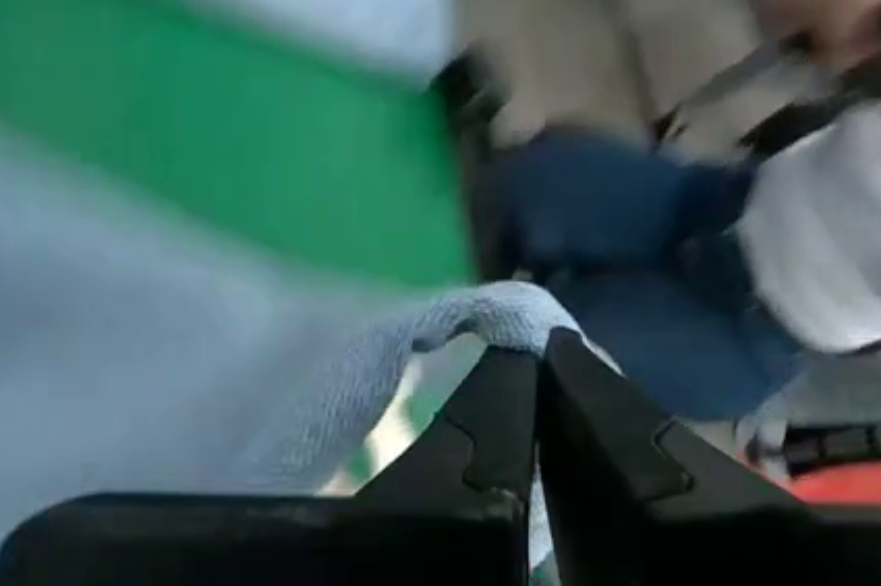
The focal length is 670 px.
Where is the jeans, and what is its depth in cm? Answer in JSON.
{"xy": [618, 216], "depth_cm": 90.3}
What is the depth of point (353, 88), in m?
0.490
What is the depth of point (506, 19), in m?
2.162
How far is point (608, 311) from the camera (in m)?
0.882
